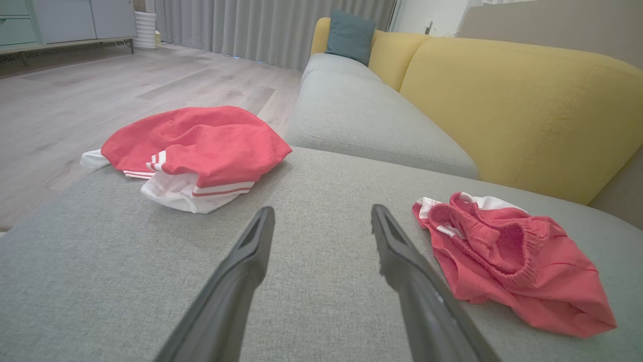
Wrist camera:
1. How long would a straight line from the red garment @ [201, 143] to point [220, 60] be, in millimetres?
3265 millimetres
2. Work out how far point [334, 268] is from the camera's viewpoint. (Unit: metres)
0.234 metres
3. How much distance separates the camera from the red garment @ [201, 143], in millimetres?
286 millimetres
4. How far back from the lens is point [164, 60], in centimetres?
235.7 centimetres
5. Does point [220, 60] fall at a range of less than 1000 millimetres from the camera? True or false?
false
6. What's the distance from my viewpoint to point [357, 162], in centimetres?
45.8 centimetres
